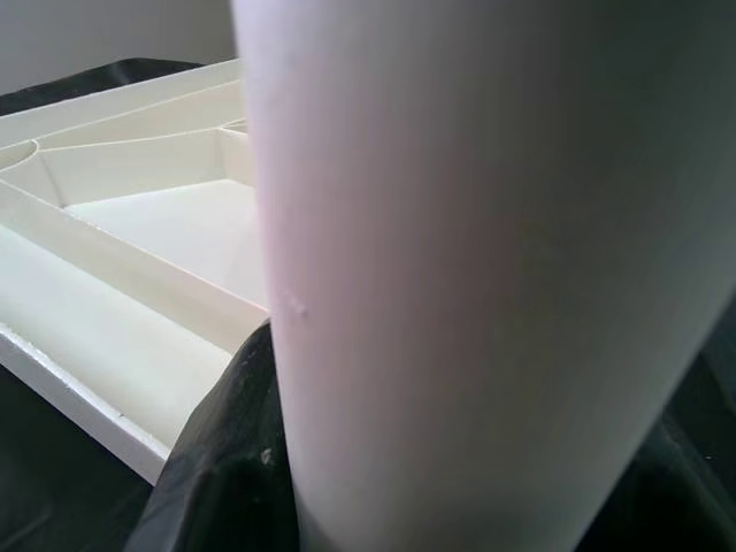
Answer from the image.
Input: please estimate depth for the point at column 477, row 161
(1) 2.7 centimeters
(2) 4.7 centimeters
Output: 2
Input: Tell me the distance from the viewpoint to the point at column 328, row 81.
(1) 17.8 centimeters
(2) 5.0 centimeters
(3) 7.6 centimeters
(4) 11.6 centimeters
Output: 2
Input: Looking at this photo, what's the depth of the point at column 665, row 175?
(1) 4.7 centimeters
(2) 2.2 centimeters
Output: 1
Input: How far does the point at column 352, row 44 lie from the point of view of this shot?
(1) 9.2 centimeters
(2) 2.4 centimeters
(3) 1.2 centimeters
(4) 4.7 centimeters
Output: 4
